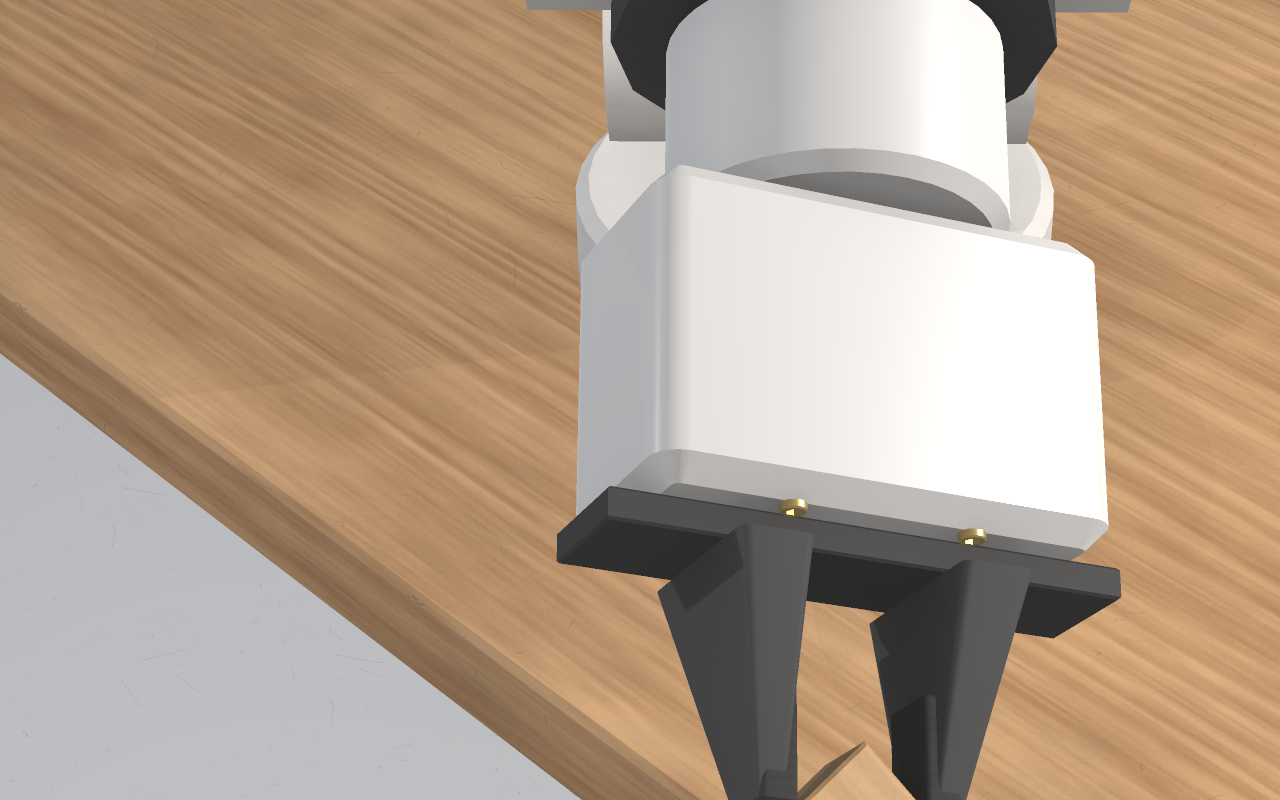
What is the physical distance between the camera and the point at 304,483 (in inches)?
32.81

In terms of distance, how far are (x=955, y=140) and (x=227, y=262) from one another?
1.439 feet

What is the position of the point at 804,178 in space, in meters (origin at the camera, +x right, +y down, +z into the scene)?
(0.029, -0.039, 0.524)

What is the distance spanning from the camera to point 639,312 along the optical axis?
51.2 cm

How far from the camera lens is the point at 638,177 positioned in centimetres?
89.7

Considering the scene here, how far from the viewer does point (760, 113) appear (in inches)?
20.75

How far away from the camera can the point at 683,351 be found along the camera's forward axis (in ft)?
1.644

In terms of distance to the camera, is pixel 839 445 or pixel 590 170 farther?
pixel 590 170

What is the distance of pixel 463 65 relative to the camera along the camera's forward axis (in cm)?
102.7

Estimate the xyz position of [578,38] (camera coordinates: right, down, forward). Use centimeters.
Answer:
(-2.1, -12.6, 104.1)

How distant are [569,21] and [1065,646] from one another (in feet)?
1.206

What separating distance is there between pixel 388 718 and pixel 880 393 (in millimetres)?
1434

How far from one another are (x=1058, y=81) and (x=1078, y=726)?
1.074 ft

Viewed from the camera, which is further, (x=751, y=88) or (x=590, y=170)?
(x=590, y=170)

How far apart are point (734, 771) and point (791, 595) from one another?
31 millimetres

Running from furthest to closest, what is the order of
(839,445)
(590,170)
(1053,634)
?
(590,170), (1053,634), (839,445)

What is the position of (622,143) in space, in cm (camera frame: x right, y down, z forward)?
(-0.5, -7.8, 91.4)

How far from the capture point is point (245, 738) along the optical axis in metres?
1.904

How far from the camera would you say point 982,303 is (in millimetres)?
528

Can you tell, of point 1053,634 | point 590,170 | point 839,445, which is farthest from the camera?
point 590,170

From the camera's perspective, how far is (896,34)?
0.531 m

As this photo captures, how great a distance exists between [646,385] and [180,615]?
1.540m
